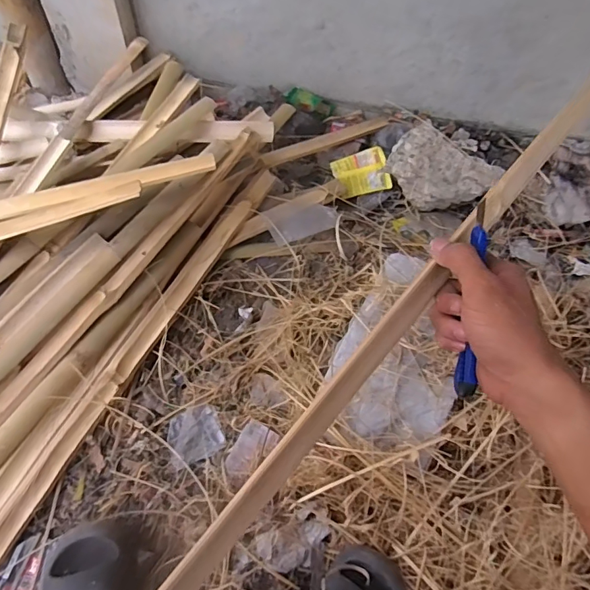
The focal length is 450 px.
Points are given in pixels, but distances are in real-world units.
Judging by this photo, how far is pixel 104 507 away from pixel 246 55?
949 mm

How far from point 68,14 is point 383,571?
118.4 centimetres

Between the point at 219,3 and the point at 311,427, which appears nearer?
the point at 311,427

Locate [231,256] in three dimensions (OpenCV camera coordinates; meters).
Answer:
(-0.128, -0.078, 0.893)

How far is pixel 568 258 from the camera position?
959mm

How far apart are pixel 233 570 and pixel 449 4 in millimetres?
1053

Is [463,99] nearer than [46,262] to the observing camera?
No

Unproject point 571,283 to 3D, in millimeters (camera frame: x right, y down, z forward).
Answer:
(570, -23, 930)

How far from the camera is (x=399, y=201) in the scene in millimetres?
1010

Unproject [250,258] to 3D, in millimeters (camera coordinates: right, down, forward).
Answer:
(-90, -74, 896)

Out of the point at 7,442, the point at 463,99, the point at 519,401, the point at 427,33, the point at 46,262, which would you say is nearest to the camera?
the point at 519,401

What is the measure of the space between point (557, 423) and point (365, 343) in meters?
0.135

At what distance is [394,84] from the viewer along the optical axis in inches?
40.18

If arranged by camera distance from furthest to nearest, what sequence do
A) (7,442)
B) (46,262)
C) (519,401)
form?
(46,262) > (7,442) > (519,401)

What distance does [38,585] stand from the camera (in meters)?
0.617

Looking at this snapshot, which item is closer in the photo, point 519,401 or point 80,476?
point 519,401

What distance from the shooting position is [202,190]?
31.78 inches

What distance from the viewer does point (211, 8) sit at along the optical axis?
3.064 ft

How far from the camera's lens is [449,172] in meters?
0.966

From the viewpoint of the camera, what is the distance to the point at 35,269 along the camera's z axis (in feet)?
2.431

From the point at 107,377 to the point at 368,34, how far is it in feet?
2.752

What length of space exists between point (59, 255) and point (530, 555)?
0.838 metres

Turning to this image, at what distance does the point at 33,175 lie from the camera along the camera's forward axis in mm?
760
